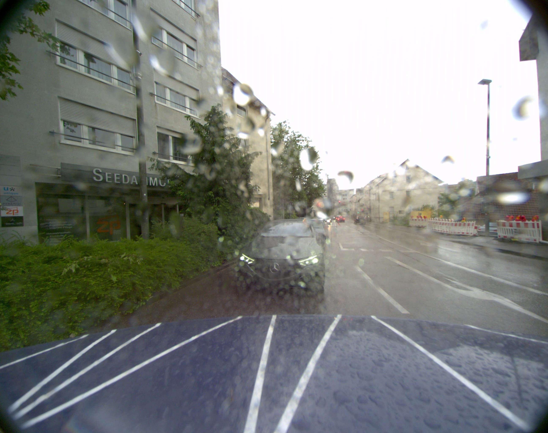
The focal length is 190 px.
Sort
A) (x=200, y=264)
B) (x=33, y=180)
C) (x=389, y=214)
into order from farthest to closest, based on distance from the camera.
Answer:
1. (x=389, y=214)
2. (x=33, y=180)
3. (x=200, y=264)

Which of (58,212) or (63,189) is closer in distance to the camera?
(63,189)

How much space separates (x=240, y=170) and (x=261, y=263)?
15.7 feet

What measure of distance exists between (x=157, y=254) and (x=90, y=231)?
25.8ft

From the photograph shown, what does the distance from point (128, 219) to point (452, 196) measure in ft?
287

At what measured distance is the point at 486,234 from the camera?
1248 cm

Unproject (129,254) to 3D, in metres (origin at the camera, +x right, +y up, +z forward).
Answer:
(-2.85, -0.70, 3.77)

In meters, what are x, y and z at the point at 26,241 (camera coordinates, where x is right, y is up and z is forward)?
(-7.73, -0.71, 5.98)

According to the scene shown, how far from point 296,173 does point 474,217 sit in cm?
2411

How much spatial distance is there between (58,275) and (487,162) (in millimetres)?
19739

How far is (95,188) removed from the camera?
23.5 feet

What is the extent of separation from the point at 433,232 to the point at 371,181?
32.0 meters

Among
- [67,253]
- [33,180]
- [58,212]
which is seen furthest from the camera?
[58,212]

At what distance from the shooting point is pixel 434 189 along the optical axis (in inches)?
1367

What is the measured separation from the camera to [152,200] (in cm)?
1103

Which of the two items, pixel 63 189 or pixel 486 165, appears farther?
pixel 486 165

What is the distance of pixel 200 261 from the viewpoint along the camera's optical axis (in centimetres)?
517

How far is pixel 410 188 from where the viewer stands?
117 feet

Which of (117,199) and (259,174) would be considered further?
(259,174)

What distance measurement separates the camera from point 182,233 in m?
5.44

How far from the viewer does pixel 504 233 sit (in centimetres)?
1034

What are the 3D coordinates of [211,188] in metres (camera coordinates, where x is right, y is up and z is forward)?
(-2.72, 1.30, 8.19)

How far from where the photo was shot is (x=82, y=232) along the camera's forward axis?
8.86 m
